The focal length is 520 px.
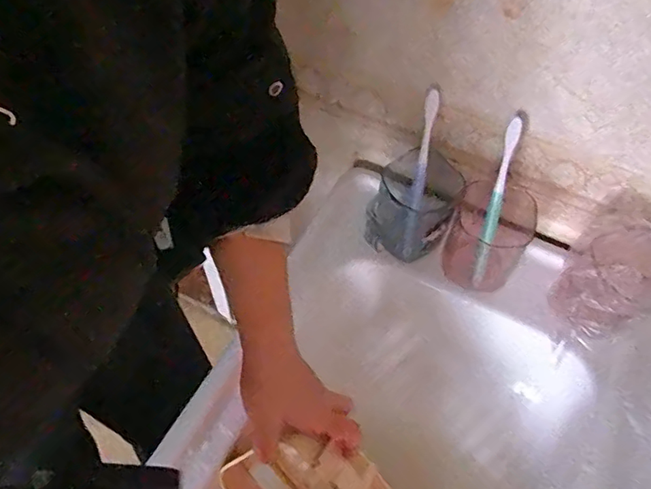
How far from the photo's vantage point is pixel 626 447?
1.585ft

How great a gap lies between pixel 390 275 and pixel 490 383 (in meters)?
0.156

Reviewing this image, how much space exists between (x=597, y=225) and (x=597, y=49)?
0.175 metres

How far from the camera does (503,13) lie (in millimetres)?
446

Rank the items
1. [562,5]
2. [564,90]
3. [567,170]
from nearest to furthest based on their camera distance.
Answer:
[562,5], [564,90], [567,170]

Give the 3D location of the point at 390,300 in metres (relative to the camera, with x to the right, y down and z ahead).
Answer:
(0.073, 0.063, 0.588)

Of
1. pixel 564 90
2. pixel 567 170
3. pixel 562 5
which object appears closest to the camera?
pixel 562 5

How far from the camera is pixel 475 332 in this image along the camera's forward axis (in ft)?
1.858

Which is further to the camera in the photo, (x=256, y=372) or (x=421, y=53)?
(x=421, y=53)

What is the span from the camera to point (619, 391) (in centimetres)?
51.2

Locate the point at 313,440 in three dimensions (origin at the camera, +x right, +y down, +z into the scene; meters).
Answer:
(-0.009, 0.162, 0.432)

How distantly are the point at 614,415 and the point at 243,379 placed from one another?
14.16 inches

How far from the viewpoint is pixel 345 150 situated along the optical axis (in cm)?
64.5

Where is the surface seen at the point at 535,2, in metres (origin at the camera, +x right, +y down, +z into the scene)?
(0.173, -0.199, 0.426)

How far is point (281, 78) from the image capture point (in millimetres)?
346

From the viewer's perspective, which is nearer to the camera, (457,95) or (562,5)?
(562,5)

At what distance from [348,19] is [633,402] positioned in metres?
0.473

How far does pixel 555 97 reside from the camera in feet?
1.582

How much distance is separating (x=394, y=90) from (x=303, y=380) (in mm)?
323

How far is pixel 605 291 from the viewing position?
461 mm

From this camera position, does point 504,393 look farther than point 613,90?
Yes

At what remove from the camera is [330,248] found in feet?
1.911

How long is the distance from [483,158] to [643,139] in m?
0.152
